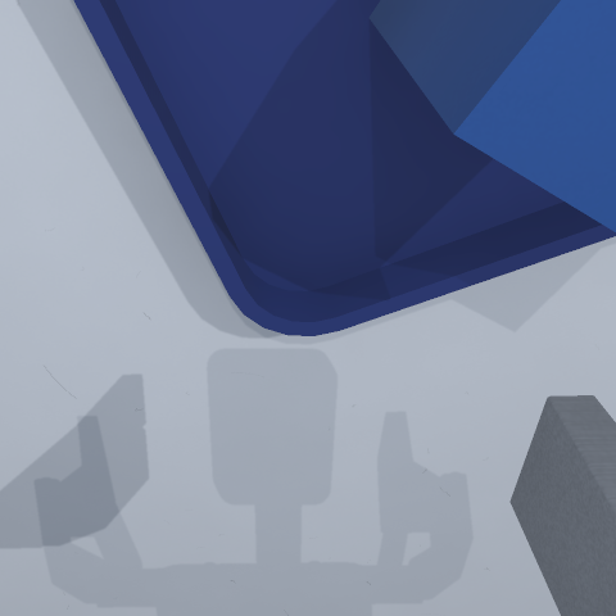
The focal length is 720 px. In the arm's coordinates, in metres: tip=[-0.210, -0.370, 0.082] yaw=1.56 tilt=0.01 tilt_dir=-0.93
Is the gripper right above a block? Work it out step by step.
Block: pixel (598, 103)
Where the gripper would land: (205, 144)
Error right in the image: about 0.057 m
Error up in the image: about 0.035 m
Image right, in the arm's axes = (cos(yaw), sin(yaw)) = (cos(1.56), sin(1.56)) = (0.011, 1.000)
Image up, in the arm's axes = (-sin(yaw), cos(yaw)) = (-1.000, 0.011)
Move = error right * image right + error up * image up = 0.057 * (0.011, 1.000) + 0.035 * (-1.000, 0.011) = (-0.034, 0.057) m
New position = tip + move = (-0.210, -0.370) + (-0.034, 0.057) = (-0.244, -0.313) m
Distance to move = sqrt((-0.034)^2 + 0.057^2) = 0.066 m
Lined up (within 0.02 m)? 0.066 >= 0.02, so no
